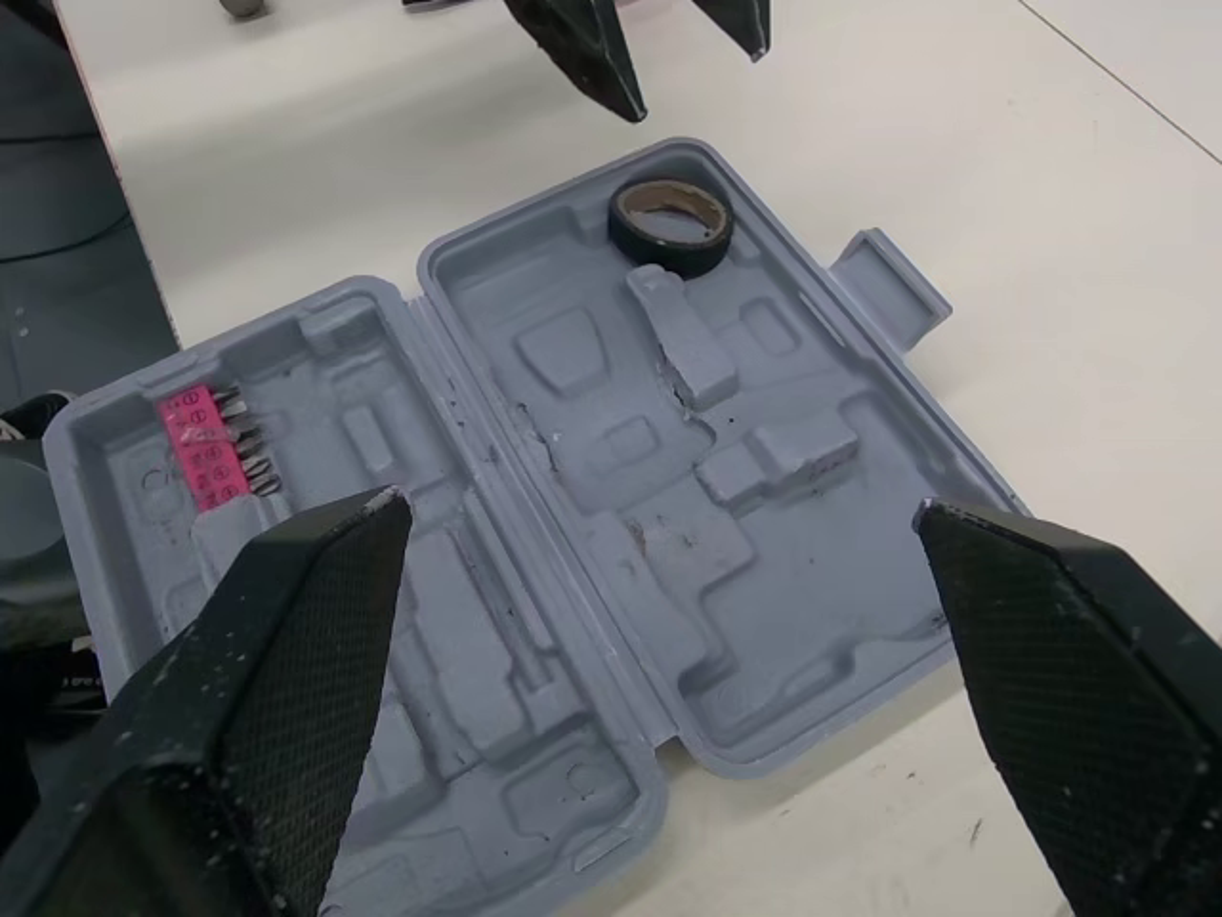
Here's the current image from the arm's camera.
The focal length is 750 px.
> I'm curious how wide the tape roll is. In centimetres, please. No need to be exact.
4 cm
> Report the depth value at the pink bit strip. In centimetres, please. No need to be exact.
23 cm
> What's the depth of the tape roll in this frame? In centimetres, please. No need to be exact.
25 cm
